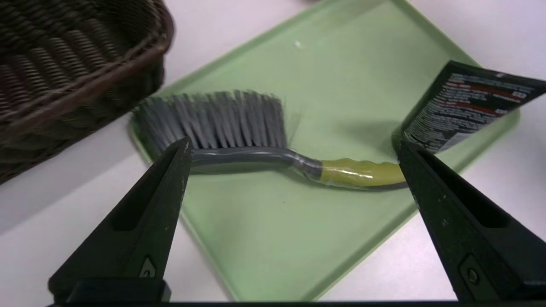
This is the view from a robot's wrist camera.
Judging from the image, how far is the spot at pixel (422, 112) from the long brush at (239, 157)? roughly 0.167 m
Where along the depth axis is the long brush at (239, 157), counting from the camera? roughly 0.254 m
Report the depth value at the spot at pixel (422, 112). roughly 0.239 m
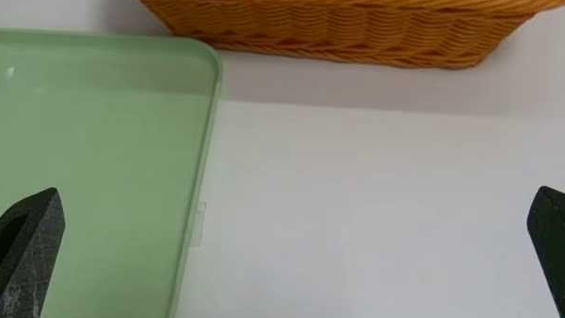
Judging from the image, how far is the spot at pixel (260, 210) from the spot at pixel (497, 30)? roughly 0.182 m
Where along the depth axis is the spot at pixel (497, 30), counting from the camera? roughly 0.394 m
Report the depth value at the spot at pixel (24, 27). roughly 0.473 m
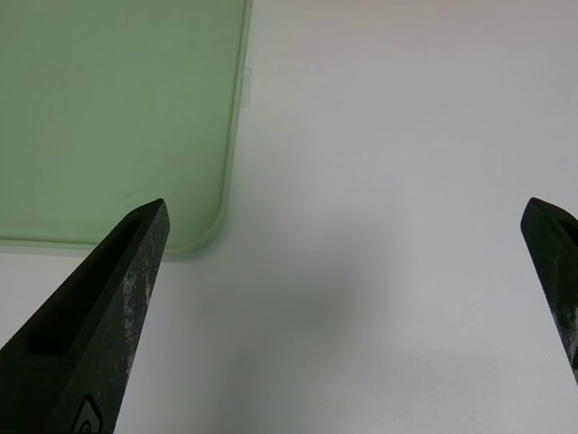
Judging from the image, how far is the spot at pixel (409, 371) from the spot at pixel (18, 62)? roughly 0.357 m
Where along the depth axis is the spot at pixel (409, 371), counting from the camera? roughly 0.265 m
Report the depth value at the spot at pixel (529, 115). roughly 0.303 m
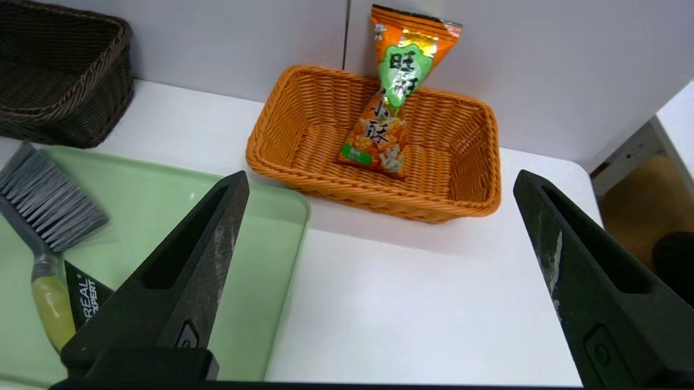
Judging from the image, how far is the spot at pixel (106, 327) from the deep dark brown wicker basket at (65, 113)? roughly 0.452 m
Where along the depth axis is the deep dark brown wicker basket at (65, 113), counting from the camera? roughly 0.397 m
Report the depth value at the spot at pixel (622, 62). roughly 0.422 m
